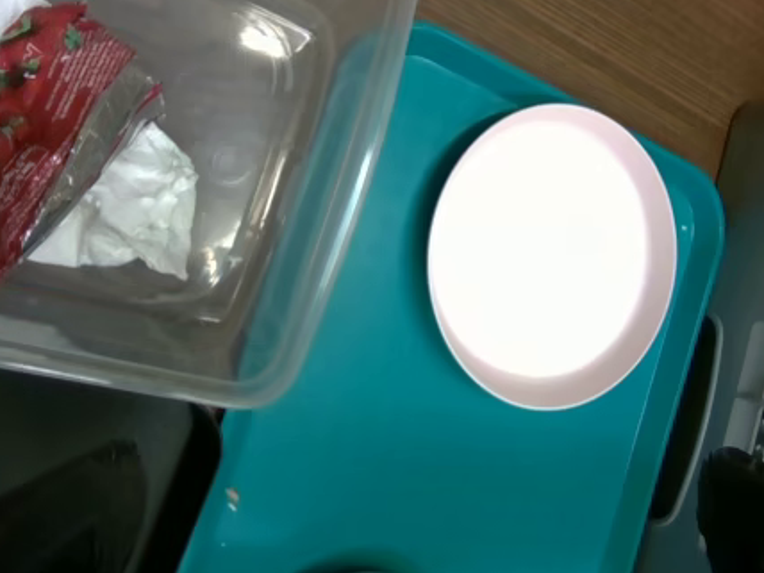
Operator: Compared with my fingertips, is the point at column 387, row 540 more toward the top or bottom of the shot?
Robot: Bottom
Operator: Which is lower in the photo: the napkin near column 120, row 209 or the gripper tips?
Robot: The gripper tips
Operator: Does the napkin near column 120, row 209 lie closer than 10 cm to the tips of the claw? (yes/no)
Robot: No
